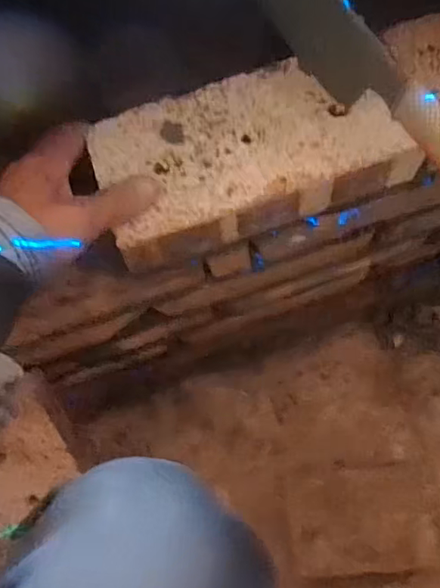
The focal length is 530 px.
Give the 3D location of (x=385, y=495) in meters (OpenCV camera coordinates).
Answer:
(0.185, 0.226, 0.577)

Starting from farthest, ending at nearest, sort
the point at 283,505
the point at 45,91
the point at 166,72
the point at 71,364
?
the point at 166,72
the point at 45,91
the point at 283,505
the point at 71,364

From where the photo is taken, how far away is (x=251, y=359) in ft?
2.228

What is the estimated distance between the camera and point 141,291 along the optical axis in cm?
45.4

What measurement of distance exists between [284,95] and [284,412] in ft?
1.318

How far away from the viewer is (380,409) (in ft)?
2.151

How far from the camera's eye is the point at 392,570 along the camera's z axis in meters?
0.545

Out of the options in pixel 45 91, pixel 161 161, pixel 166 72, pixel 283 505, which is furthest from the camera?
pixel 166 72

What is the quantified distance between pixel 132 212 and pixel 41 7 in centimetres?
48.4

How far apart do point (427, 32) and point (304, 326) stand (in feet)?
1.219

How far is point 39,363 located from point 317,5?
373 mm

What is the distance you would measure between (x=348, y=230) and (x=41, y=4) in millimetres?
511

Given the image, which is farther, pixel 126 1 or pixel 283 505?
pixel 126 1

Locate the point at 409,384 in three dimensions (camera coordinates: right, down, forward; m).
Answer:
(0.246, 0.117, 0.670)

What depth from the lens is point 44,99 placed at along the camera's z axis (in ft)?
2.432

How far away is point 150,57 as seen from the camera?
813mm

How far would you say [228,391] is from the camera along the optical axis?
2.204ft

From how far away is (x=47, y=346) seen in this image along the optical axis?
48.1 centimetres

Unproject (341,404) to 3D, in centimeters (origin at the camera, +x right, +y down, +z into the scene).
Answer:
(15.3, 13.9, 65.4)

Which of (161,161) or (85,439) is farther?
(85,439)

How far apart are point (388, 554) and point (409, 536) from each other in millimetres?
30

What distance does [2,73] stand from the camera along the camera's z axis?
69.9 cm

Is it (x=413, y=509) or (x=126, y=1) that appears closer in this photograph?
(x=413, y=509)
